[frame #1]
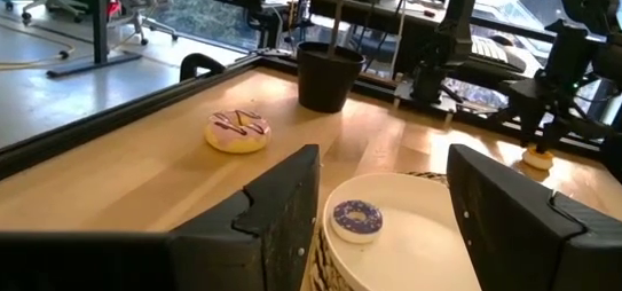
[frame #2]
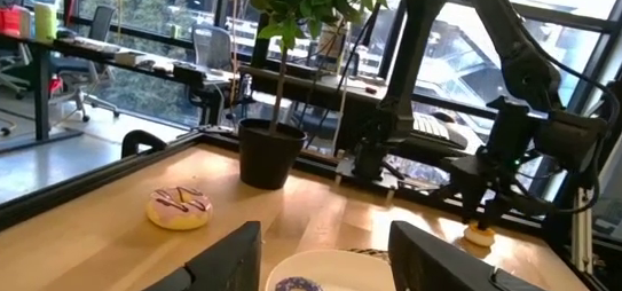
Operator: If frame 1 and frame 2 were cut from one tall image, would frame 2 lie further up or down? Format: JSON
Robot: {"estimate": "up"}
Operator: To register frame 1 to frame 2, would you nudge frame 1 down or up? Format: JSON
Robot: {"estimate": "down"}
